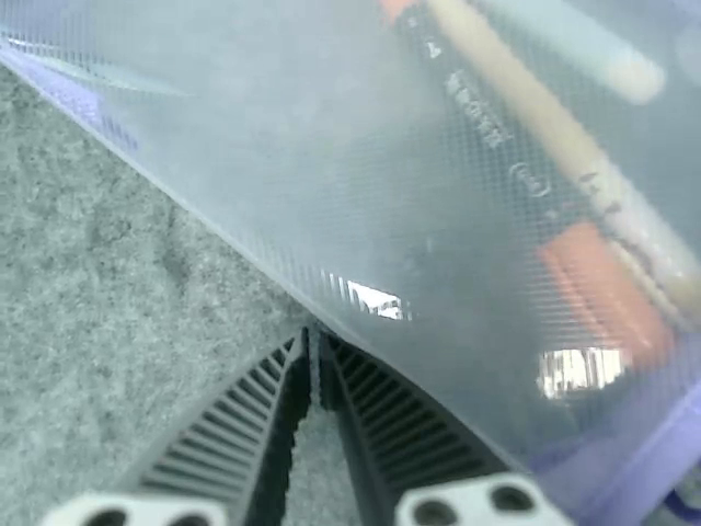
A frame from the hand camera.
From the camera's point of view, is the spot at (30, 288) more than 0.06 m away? yes
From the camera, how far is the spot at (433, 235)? 0.136 m
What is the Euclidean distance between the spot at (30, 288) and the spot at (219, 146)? 0.069 m
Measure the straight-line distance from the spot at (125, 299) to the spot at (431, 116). 0.102 m
